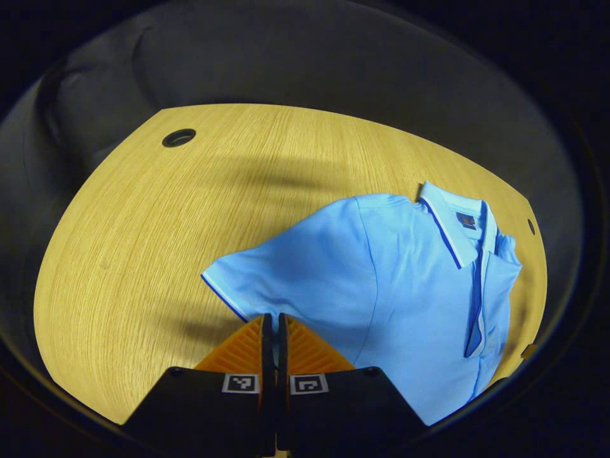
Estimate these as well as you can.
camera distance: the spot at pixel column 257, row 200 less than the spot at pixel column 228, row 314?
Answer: nope
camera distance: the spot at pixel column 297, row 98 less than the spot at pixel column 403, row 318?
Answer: nope
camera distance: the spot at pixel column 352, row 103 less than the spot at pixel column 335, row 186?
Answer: nope
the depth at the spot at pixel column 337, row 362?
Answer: approx. 0.083 metres
